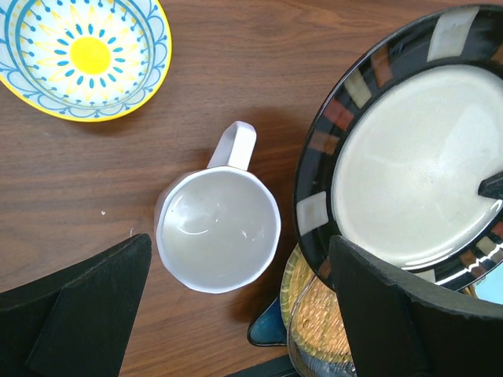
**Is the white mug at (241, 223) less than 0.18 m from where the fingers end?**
Yep.

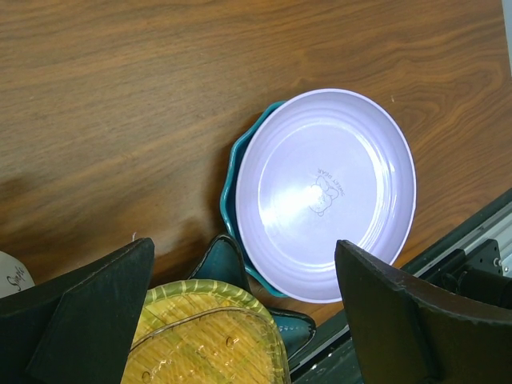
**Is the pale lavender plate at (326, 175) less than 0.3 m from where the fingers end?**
Yep.

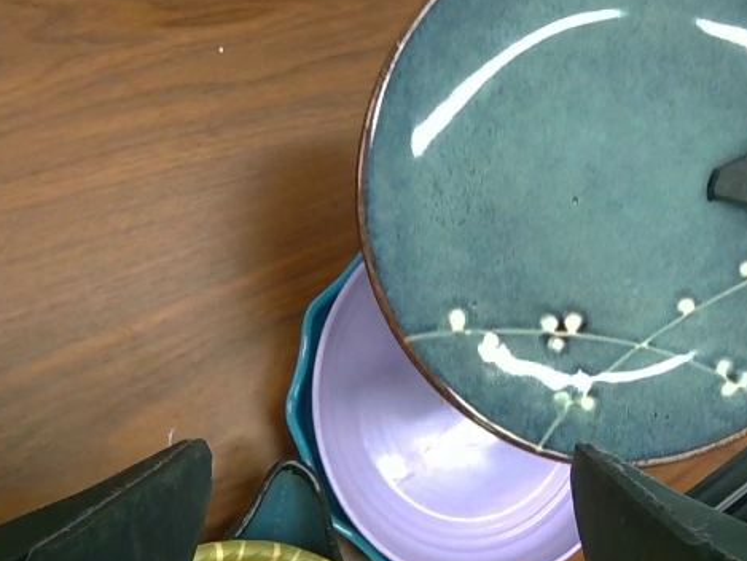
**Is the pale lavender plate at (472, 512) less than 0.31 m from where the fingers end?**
Yep.

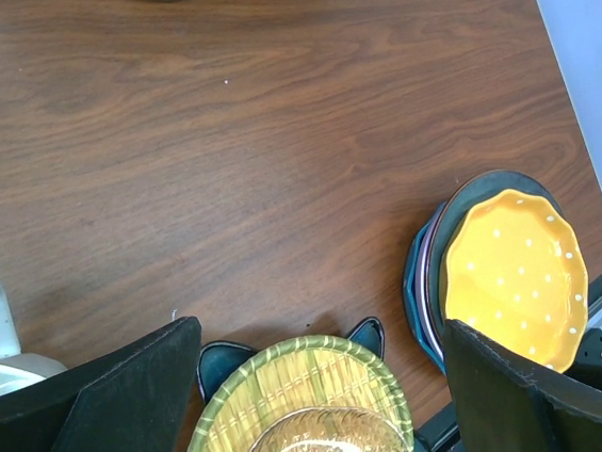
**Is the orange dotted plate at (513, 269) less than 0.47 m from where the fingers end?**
Yep.

